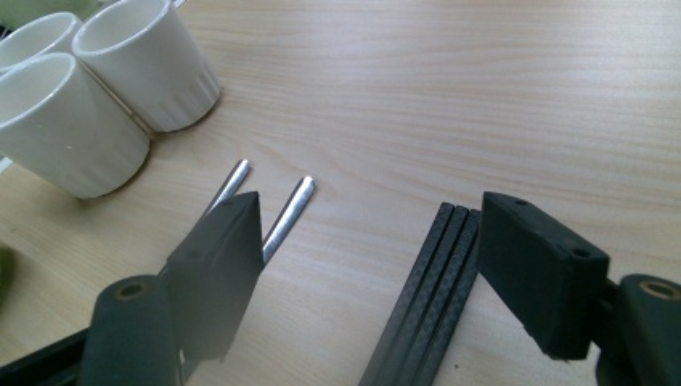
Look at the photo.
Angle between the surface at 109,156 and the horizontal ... 88°
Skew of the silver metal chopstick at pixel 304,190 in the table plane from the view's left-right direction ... 61°
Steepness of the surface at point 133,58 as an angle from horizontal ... 87°
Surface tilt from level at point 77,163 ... 90°
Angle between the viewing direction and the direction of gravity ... 36°
